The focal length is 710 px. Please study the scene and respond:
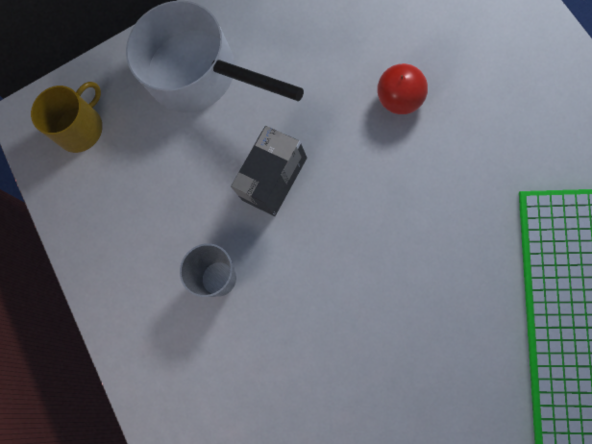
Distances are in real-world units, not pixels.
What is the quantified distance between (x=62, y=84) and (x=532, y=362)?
0.96 m

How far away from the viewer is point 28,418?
120.1cm

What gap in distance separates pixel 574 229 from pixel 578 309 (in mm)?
126

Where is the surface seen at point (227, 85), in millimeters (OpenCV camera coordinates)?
(-122, -244, 1261)

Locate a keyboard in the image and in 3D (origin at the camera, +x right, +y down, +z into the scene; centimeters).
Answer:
(573, 324), at (41.6, 15.4, 105.6)

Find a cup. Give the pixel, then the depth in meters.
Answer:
(208,271), 1.183 meters

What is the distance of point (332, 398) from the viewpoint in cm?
110.0

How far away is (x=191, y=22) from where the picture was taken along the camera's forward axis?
128.4 cm

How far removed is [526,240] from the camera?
3.608ft

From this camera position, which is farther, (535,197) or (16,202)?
(16,202)

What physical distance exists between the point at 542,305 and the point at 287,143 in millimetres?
467

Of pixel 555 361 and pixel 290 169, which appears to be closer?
pixel 555 361

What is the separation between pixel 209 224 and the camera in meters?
1.21

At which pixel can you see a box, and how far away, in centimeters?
[269, 170], 113.0 centimeters

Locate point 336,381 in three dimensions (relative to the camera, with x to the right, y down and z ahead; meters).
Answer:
(0.064, 0.249, 1.106)

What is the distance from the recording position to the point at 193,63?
1.29m

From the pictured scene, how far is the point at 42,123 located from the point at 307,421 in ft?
2.26

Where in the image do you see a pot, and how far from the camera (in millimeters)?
[185,55], 1299 millimeters

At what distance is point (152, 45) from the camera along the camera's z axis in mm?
1293

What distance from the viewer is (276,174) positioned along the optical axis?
44.34 inches
